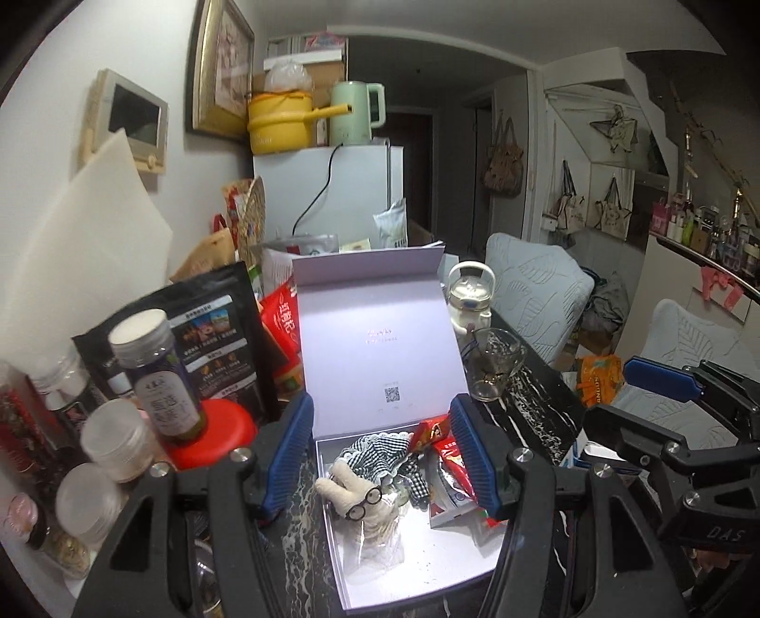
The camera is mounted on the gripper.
Is the jar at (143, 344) closest to the left or right edge of the photo?
left
Taking min over x of the image's centre point and the jar, which would be picked, the centre or the object?
the object
Which would a tape measure from the camera show a bigger reading for, the jar or the box lid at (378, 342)?
the box lid
